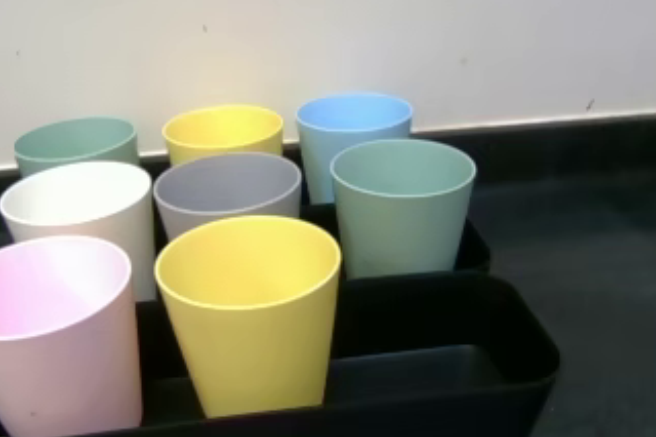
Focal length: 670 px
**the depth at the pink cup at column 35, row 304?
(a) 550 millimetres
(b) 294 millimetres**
b

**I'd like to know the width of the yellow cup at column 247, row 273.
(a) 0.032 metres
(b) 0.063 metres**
b

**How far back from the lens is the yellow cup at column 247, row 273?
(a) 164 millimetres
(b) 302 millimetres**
b

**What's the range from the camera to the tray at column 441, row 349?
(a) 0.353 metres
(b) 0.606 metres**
a

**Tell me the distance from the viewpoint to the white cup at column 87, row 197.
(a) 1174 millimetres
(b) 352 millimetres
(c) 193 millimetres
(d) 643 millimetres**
b

